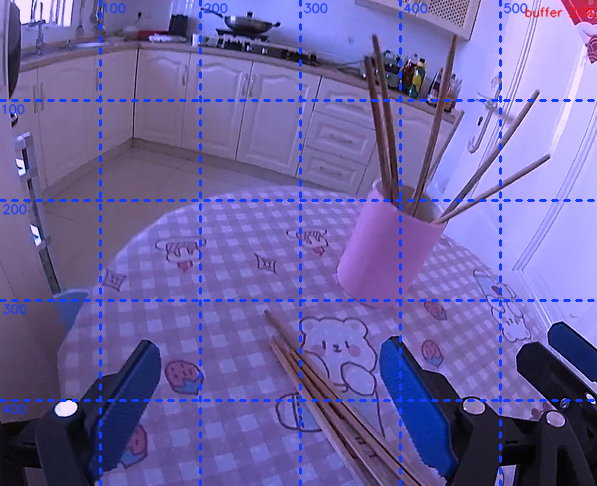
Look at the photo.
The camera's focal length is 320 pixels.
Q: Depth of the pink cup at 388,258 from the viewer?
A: 11.2 inches
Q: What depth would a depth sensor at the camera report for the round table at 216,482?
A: 6.0 inches
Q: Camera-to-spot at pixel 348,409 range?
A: 8.5 inches
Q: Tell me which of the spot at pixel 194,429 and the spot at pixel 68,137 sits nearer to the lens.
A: The spot at pixel 194,429
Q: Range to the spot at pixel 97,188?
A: 60.0 inches
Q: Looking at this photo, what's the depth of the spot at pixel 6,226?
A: 7.7 inches
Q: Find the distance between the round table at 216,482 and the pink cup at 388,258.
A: 9.0 inches
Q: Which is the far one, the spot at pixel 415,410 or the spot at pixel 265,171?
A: The spot at pixel 265,171
